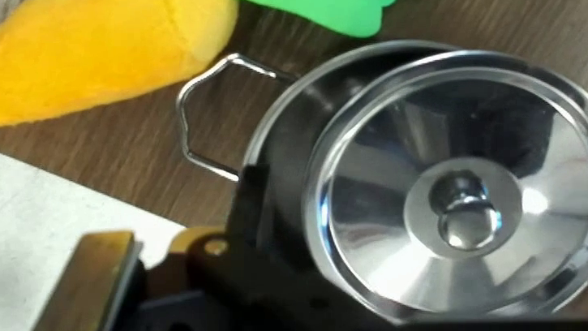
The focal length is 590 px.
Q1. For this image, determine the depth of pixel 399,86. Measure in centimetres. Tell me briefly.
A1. I'd say 16.0 centimeters.

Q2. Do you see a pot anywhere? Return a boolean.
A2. True

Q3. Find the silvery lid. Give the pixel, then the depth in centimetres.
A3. 384,264, 18.4 centimeters

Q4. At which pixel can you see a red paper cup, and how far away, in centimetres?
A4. The camera can't see the red paper cup from here.

